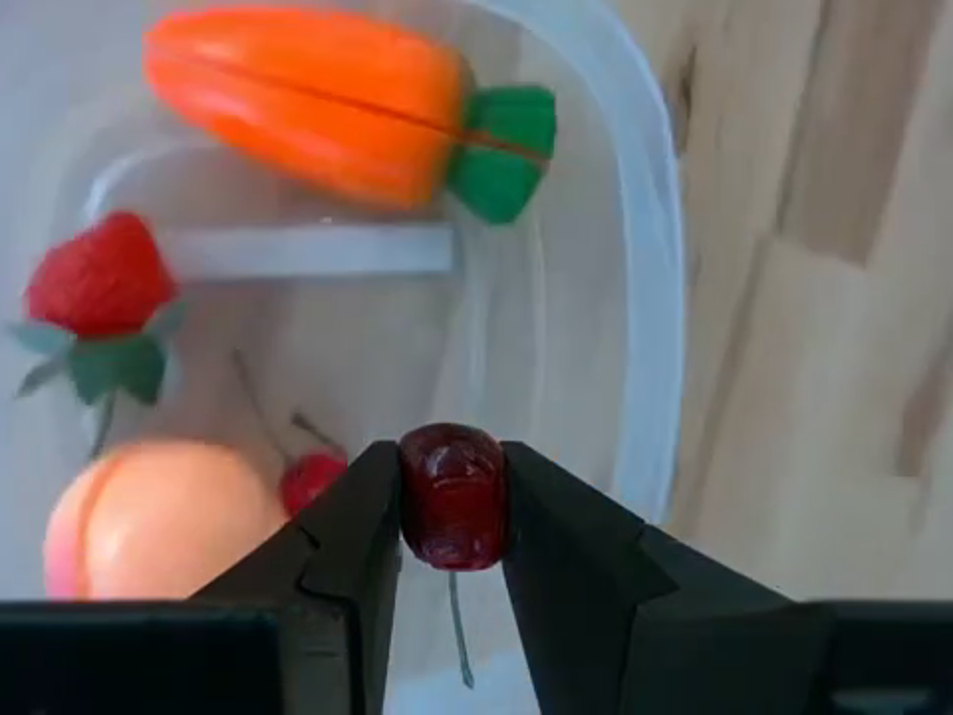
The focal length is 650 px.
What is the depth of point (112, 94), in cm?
15.4
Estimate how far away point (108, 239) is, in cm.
14.5
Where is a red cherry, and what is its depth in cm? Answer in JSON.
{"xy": [455, 489], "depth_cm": 9.2}
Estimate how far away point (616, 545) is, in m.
0.070
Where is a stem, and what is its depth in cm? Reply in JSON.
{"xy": [463, 654], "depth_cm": 18.7}
